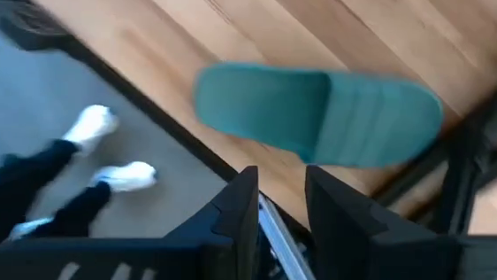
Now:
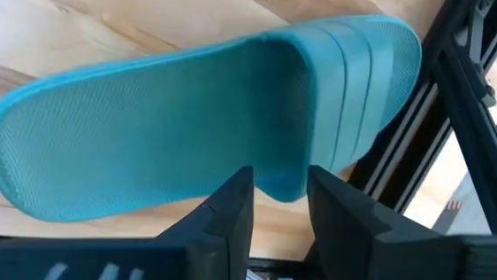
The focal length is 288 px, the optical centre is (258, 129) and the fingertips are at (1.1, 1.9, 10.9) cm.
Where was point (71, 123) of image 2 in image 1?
[228, 85]
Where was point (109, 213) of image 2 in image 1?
[225, 131]
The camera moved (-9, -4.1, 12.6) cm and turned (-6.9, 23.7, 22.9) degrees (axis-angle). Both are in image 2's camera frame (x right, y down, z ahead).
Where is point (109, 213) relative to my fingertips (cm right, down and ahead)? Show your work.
In image 1: (225, 131)
Lens distortion: small
Corrected for the turn = (225, 131) rotated by (6.9, -23.7, -22.9) degrees = (90, 135)
Disparity in y = 135 − 213 = -78 px
Pixels from centre = 135 − 129 = 6 px
Depth = (focal length × move down − pixels from centre × move ahead) ÷ disparity = (288 × (-4.1) − 6 × 12.6) ÷ (-78) = (-1180.8 − 75.6) ÷ (-78) = -1256.4 ÷ (-78) = 16.1 cm
Right of the camera = (x − centre x) × depth ÷ focal length = (109 − 258) × 16.1 ÷ 288 = -8.3 cm
Down from the camera = (y − centre y) × depth ÷ focal length = (213 − 129) × 16.1 ÷ 288 = 4.7 cm
From the fingertips = (right, down, depth) − fingertips = (-8.3, 4.7, 16.1) − (1.1, 1.9, 10.9) = (-9.4, 2.8, 5.2) cm
Between the fingers? no
